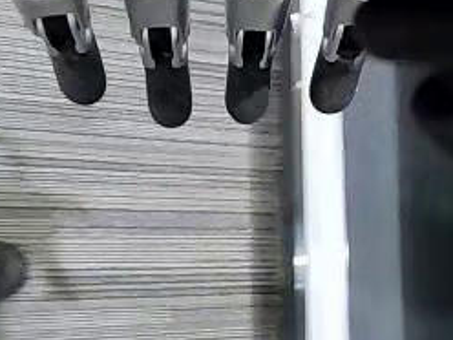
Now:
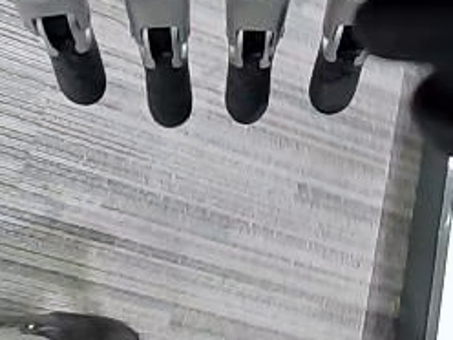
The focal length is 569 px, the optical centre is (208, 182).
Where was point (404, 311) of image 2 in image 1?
[286, 157]
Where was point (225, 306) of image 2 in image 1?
[112, 195]
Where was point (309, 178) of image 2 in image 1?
hidden
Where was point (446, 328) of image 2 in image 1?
[317, 160]
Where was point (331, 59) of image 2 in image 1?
on the gripper
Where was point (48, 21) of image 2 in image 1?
on the gripper
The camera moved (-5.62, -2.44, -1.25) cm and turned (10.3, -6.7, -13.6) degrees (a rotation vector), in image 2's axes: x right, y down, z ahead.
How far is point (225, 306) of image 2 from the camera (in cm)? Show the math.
Same point in image 1: (112, 195)
Lens distortion: small
Without the rotation = (112, 195) rotated by (-10.3, 6.7, 13.6) degrees = (165, 282)
Disparity in x = 165 - 225 = -60 px
Pixels from centre = 165 - 208 = -43 px
Depth = (focal length * move right - pixels from centre * move ahead) / disparity = (569 * (-5.62) - (-43) * (-1.25)) / (-60) = (-3197.78 - 53.75) / (-60) = -3251.53 / (-60) = 54.2 cm
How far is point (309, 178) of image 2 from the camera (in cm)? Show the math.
Same point in image 1: hidden, so can't triangulate
Depth: about 58.9 cm
